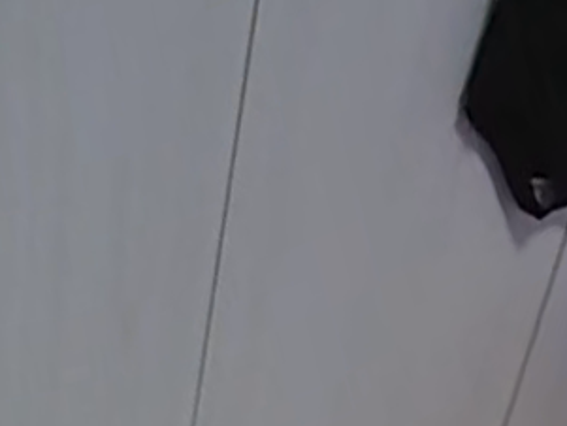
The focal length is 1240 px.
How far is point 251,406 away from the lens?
1206 millimetres

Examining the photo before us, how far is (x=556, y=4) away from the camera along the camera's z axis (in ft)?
3.292

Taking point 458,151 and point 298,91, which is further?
point 458,151

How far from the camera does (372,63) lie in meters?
0.963

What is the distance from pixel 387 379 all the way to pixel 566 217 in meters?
0.249

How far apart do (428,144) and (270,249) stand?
16.8 centimetres

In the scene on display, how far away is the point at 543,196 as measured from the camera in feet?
3.688

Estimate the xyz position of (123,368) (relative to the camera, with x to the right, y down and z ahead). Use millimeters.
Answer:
(-148, 143, 1136)

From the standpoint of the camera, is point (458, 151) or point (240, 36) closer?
point (240, 36)

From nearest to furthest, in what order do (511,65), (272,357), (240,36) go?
(240,36), (511,65), (272,357)

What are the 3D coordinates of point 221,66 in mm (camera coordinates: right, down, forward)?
(-45, -106, 901)

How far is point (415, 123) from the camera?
104.5 cm

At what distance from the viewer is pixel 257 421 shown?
122.7 cm

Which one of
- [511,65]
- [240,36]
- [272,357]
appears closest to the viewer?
[240,36]

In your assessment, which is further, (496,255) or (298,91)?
(496,255)

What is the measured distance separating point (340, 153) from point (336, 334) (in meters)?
0.246

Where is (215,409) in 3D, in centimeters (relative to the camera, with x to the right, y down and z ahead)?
(-6.5, 18.9, 118.4)

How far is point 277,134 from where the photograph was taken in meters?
0.931

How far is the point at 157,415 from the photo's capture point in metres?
1.206

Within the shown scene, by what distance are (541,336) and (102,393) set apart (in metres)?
0.434

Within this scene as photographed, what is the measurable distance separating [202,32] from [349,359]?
1.617 ft

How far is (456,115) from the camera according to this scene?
104.9 cm

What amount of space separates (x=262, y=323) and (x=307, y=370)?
11.2cm
